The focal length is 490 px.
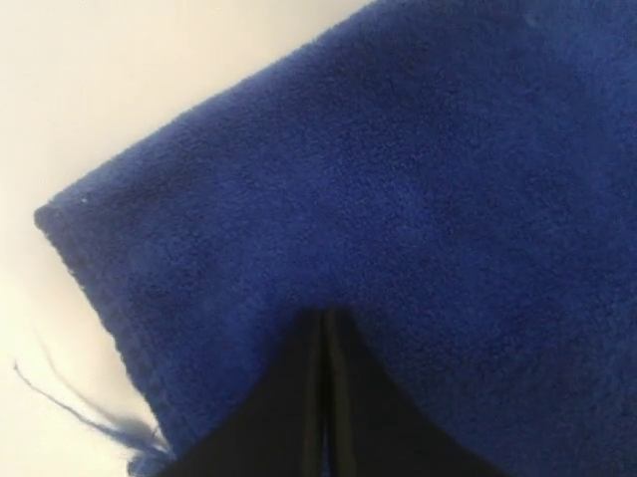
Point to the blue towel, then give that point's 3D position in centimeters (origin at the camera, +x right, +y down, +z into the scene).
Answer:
(448,179), at (3.4, -1.6, 13.0)

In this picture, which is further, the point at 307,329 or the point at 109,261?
the point at 109,261

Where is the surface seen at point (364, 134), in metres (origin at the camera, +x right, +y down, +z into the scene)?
(0.012, -0.028, 0.131)

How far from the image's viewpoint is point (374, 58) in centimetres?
13.3

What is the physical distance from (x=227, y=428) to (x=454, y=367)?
0.231 feet

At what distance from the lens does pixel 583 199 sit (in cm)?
13.0

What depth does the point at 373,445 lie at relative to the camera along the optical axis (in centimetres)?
6.7

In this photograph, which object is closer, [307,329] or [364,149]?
[307,329]

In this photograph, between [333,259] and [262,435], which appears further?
[333,259]

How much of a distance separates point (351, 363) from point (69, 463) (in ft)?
0.320

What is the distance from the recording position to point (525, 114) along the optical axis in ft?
0.435

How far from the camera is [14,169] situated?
0.456 feet

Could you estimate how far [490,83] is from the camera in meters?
0.133

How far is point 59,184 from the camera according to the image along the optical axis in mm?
139

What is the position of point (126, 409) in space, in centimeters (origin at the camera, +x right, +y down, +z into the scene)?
(-5.3, 4.8, 14.0)

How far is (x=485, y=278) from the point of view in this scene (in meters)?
0.127

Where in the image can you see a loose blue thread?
[69, 408]

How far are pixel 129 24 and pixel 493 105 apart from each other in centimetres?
10.5

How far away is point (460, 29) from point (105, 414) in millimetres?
145
